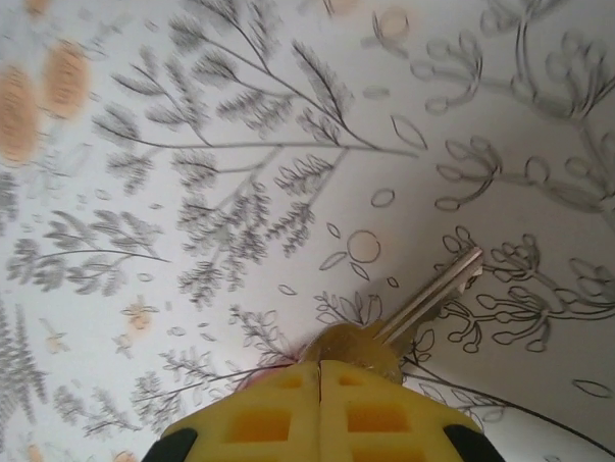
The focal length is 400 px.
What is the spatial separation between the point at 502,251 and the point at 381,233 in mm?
29

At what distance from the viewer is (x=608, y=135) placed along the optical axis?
7.7 centimetres

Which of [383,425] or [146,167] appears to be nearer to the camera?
[383,425]

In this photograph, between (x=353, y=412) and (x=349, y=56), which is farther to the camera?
(x=349, y=56)

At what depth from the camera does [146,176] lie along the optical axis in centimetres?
14.1

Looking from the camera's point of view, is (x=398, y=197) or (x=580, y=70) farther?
(x=398, y=197)

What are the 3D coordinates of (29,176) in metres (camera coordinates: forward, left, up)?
(0.177, 0.124, 0.024)

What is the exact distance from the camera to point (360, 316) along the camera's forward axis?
0.354ft

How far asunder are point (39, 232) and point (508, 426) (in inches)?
7.60

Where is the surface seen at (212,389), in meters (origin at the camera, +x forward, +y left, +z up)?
(0.137, 0.033, -0.054)

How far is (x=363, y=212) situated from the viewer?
0.10 m

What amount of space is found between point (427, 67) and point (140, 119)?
99mm

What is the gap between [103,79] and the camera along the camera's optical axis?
0.15 metres

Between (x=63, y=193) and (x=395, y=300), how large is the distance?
0.470 ft

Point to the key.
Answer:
(431, 295)

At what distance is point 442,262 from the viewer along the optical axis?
96mm

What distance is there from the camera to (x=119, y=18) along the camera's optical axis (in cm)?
13.9

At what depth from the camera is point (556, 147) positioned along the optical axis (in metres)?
0.08
